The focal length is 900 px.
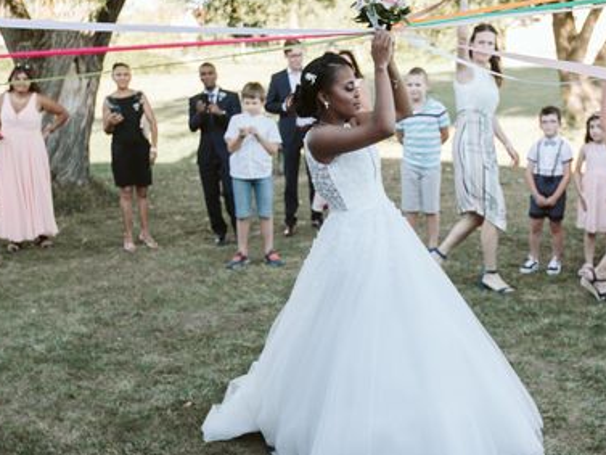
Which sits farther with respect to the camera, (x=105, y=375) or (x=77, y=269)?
(x=77, y=269)

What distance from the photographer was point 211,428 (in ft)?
15.4

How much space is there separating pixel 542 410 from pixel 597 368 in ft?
2.54

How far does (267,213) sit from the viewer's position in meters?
8.81

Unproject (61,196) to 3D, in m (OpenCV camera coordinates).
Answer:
(-3.29, -0.41, 12.53)

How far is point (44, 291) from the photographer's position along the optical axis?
8166mm

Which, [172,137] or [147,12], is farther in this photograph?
[147,12]

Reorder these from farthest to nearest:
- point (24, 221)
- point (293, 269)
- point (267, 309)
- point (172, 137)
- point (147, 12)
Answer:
point (147, 12)
point (172, 137)
point (24, 221)
point (293, 269)
point (267, 309)

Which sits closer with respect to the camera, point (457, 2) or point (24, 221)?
point (24, 221)

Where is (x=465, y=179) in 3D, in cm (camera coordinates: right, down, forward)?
(132, -39, 725)

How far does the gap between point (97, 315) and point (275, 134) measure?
2.57 metres

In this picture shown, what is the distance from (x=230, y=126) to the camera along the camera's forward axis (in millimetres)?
8662

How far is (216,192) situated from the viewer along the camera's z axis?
9.88 metres

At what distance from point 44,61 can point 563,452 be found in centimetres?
1015

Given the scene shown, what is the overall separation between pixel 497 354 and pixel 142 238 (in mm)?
6355

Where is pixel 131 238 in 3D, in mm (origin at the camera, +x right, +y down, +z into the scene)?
(-1842, 125, 9781)

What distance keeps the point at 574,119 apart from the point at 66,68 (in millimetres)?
10897

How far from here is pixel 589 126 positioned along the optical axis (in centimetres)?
785

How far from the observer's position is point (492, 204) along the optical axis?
721cm

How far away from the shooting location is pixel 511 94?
3257 centimetres

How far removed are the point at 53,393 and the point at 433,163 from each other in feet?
13.0

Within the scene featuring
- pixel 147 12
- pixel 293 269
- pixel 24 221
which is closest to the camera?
pixel 293 269

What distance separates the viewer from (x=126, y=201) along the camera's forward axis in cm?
994
